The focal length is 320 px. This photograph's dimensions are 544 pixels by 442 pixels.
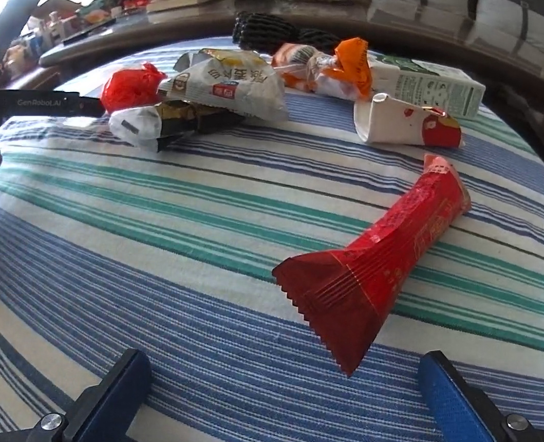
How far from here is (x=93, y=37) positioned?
1.757 ft

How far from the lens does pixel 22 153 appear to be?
24.1 cm

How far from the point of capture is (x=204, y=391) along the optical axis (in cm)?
10.0

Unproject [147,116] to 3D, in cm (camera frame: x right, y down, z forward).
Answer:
(-7.7, -6.7, 18.0)

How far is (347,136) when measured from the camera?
0.702 feet

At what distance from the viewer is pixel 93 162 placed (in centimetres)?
21.0

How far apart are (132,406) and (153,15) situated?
2.611 feet

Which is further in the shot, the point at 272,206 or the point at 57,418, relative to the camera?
the point at 272,206

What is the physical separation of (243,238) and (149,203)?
6.3cm

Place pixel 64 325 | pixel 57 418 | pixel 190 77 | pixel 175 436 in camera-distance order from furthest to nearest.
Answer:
pixel 190 77 → pixel 64 325 → pixel 175 436 → pixel 57 418

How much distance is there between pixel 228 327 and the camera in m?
0.119

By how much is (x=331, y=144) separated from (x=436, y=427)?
0.176 meters

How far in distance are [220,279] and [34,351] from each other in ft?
0.323

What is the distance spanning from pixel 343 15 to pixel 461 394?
0.545 m

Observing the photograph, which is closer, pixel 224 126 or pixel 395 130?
pixel 395 130

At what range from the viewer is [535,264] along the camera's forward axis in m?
0.134

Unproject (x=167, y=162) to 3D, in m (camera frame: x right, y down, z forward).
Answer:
(-0.068, -0.040, 0.199)

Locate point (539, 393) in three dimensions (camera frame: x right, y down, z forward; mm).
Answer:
(117, 70, 85)

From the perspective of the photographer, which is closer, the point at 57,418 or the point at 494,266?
the point at 57,418

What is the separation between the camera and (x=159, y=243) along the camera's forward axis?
15.1 centimetres

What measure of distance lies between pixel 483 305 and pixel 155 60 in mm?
458

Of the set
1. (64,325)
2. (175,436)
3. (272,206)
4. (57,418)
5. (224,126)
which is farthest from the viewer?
(224,126)

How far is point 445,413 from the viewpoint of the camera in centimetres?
7.6
